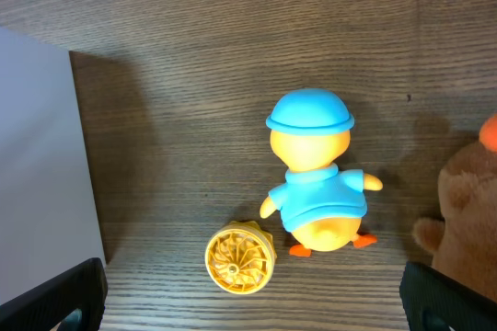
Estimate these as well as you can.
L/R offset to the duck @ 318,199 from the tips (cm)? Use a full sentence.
With respect to the gripper tips, the lateral displacement of the duck @ 318,199 is 3.7 cm to the right.
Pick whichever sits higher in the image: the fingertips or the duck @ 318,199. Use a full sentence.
In the image, the duck @ 318,199 appears higher than the fingertips.
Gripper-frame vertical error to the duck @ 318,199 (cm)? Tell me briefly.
Move 2.2 cm down.
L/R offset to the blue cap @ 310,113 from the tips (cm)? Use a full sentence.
With respect to the gripper tips, the lateral displacement of the blue cap @ 310,113 is 3.1 cm to the right.
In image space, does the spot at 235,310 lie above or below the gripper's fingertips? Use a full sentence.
The spot at 235,310 appears below the gripper's fingertips in the photo.
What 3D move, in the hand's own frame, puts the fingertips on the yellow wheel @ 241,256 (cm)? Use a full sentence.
It's 1.1 cm to the left, 7.6 cm down and 9.4 cm forward in the gripper's frame.
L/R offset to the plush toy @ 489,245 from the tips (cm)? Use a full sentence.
With respect to the gripper tips, the lateral displacement of the plush toy @ 489,245 is 11.4 cm to the right.
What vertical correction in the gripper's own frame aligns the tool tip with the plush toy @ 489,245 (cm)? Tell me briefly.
Shift 2.5 cm down.
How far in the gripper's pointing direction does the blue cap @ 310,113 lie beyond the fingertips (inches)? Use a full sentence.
The axial distance from the jaws to the blue cap @ 310,113 is 3.8 in.
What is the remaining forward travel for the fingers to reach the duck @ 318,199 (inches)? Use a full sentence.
In the gripper's forward direction, the gap from the tips to the duck @ 318,199 measures 3.2 in.
